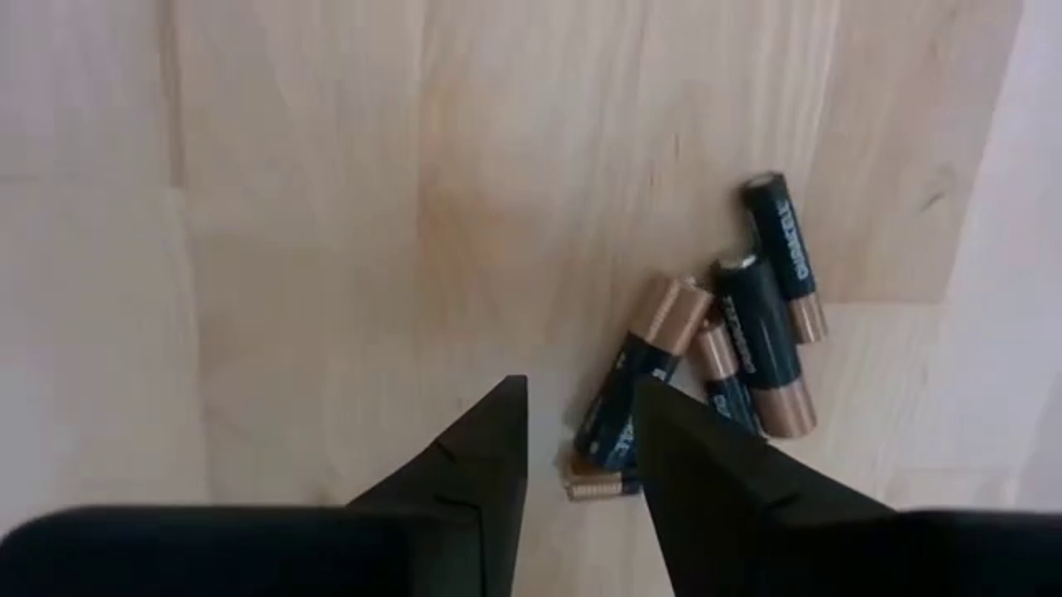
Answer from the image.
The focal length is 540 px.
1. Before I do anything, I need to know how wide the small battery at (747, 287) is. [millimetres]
14 millimeters.
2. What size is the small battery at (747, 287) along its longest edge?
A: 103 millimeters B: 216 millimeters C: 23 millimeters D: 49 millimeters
D
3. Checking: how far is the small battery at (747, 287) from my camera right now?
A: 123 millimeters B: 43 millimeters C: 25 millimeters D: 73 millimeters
A
